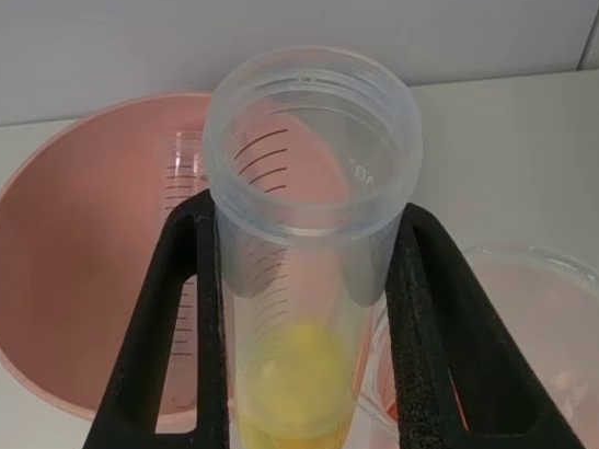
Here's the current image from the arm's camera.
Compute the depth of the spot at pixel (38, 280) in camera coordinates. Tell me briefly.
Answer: The distance from the camera to the spot at pixel (38, 280) is 0.297 m.
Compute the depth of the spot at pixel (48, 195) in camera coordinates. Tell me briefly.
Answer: The distance from the camera to the spot at pixel (48, 195) is 0.302 m.
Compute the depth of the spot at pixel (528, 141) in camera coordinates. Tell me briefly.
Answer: The distance from the camera to the spot at pixel (528, 141) is 0.380 m.
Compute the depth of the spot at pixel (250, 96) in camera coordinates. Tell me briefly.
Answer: The distance from the camera to the spot at pixel (250, 96) is 0.117 m.
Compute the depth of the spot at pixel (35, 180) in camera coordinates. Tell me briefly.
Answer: The distance from the camera to the spot at pixel (35, 180) is 0.295 m.
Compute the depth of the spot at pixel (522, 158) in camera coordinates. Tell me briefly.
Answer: The distance from the camera to the spot at pixel (522, 158) is 0.374 m.
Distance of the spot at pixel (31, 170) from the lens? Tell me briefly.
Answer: The spot at pixel (31, 170) has a depth from the camera of 0.293 m.
